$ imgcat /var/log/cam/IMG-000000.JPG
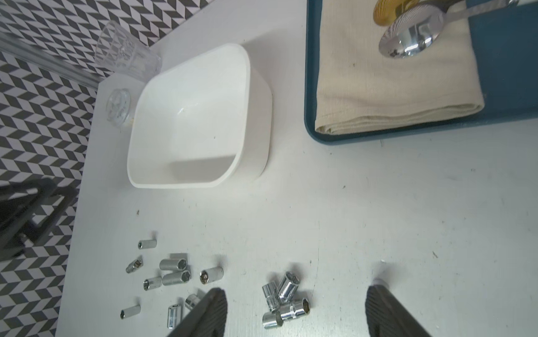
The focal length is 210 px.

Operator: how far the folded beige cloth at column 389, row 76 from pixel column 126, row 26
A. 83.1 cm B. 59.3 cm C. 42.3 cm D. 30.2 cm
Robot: B. 59.3 cm
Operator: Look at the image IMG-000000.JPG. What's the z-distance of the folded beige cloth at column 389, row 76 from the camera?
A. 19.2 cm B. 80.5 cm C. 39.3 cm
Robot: A. 19.2 cm
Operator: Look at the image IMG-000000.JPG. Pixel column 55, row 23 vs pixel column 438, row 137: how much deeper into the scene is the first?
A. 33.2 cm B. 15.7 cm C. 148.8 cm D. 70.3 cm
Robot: A. 33.2 cm
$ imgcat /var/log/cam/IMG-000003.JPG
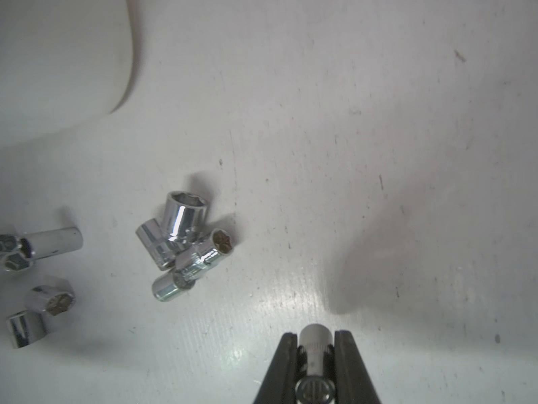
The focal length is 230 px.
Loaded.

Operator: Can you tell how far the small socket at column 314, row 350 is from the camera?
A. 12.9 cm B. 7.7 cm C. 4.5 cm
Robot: B. 7.7 cm
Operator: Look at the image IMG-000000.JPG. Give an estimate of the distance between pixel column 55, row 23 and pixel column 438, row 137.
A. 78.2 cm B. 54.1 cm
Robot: A. 78.2 cm
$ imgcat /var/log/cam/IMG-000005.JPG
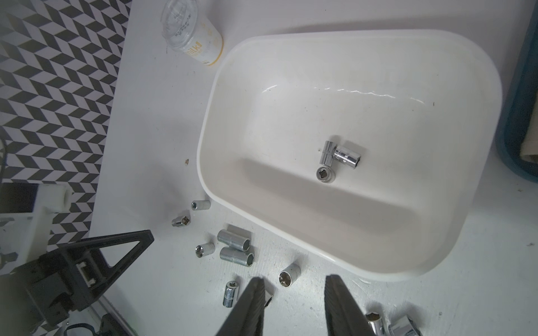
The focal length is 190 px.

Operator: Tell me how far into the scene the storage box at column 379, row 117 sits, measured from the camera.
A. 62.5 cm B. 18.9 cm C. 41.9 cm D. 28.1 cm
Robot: B. 18.9 cm
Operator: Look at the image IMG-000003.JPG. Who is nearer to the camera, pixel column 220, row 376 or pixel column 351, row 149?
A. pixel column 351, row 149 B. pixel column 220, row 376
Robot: A. pixel column 351, row 149
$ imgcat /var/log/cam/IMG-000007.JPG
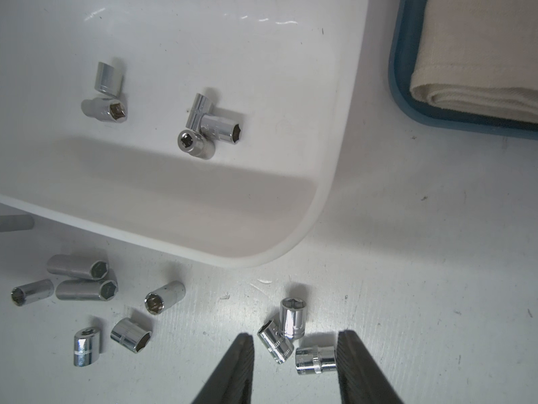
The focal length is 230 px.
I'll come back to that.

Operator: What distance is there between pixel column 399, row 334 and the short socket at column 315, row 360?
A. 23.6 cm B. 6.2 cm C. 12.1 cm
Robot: B. 6.2 cm
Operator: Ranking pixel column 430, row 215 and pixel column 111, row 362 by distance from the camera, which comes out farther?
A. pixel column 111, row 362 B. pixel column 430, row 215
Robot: A. pixel column 111, row 362
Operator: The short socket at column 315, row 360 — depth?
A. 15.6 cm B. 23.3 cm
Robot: A. 15.6 cm
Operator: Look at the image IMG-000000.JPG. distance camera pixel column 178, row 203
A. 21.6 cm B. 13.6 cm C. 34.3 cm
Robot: C. 34.3 cm
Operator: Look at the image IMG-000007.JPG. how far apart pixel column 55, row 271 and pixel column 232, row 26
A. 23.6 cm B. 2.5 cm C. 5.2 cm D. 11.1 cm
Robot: A. 23.6 cm
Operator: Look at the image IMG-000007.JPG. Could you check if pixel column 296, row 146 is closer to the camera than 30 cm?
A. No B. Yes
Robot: B. Yes
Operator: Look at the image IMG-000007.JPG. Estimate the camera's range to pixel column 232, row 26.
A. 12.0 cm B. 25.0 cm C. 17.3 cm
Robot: C. 17.3 cm
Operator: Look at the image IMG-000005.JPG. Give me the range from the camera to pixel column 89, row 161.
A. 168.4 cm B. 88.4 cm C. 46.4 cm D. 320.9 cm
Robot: C. 46.4 cm
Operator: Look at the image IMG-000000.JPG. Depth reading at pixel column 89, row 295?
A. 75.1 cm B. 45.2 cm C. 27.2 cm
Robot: B. 45.2 cm
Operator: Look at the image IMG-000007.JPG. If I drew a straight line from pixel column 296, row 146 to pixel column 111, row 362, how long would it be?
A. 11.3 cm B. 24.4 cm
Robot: B. 24.4 cm
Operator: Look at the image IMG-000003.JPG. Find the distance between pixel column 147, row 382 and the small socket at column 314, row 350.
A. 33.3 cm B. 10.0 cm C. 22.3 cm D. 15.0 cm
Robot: D. 15.0 cm
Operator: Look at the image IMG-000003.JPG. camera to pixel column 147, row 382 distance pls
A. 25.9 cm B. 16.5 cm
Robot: B. 16.5 cm
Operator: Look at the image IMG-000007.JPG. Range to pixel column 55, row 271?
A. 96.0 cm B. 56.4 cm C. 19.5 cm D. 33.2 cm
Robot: C. 19.5 cm
